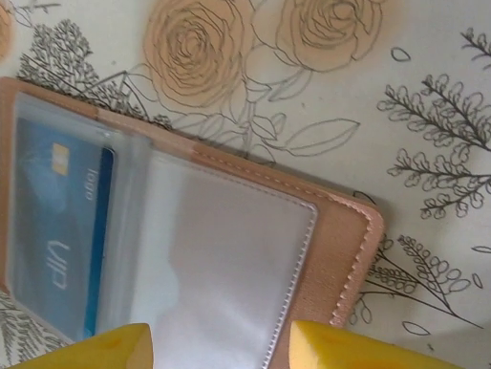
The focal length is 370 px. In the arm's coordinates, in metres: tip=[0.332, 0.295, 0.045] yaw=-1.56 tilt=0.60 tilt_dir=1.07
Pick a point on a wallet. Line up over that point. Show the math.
Wallet: at (341, 247)
Spot straight below the gripper: (268, 296)
Error right in the picture ≈ 0.022 m
Error up in the picture ≈ 0.019 m
Picture right, in the arm's axes = (cos(yaw), sin(yaw)) = (cos(-1.56), sin(-1.56)) = (0.011, -1.000)
Picture up, in the arm's axes = (-sin(yaw), cos(yaw)) = (1.000, 0.011)
Move = error right · picture right + error up · picture up = 0.022 · (0.011, -1.000) + 0.019 · (1.000, 0.011) = (0.019, -0.022) m
Target = tip + move = (0.332, 0.295) + (0.019, -0.022) = (0.351, 0.273) m
Length of the move = √(0.019² + (-0.022)²) = 0.029 m
Already lined up (within 0.02 m)? 0.029 ≥ 0.02, so no
